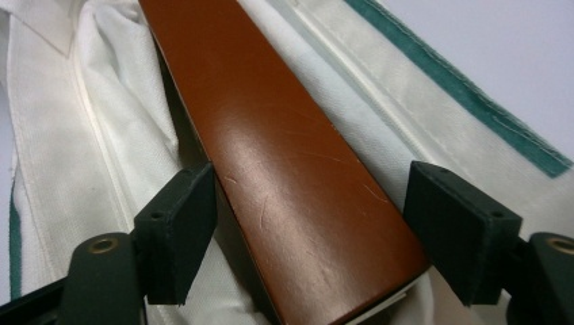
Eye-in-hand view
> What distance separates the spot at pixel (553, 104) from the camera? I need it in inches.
7.9 in.
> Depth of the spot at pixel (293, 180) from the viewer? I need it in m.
0.090 m.
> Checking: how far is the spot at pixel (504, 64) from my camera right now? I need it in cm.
22.5 cm.
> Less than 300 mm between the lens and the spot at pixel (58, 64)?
Yes.
